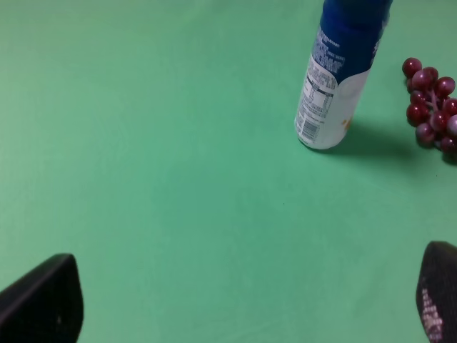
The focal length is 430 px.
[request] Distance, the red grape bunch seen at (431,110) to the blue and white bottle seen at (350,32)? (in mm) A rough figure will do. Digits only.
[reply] 183
